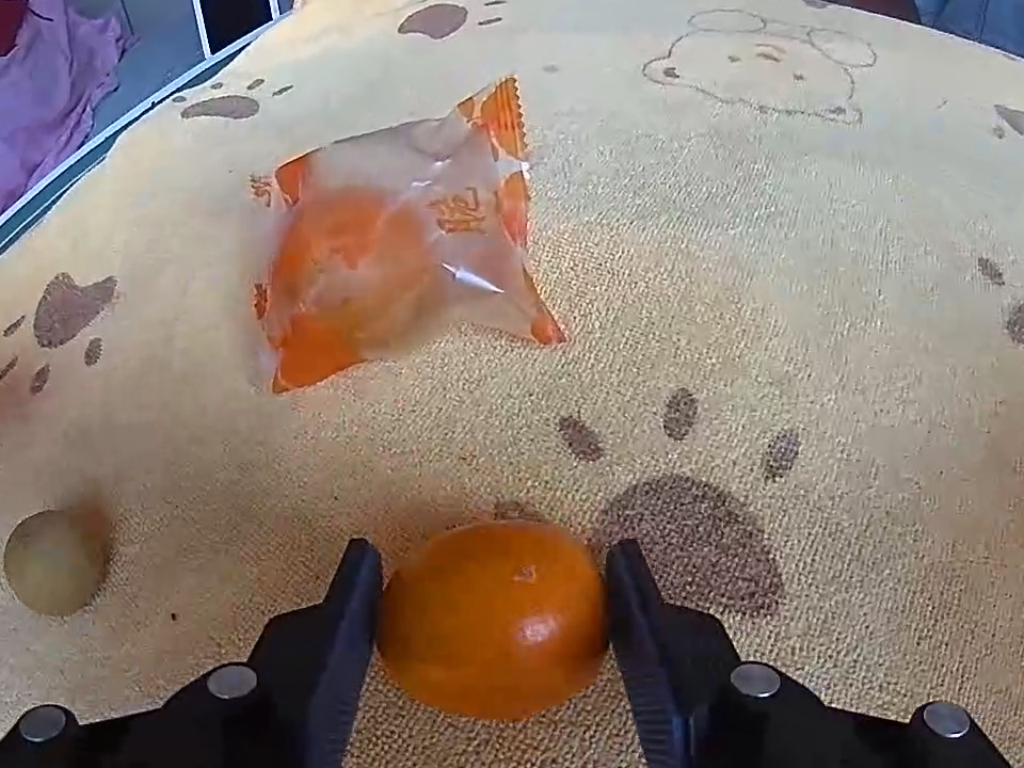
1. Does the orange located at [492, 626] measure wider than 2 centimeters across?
Yes
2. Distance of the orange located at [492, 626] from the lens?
The camera sees the orange located at [492, 626] at a depth of 10.0 centimeters.
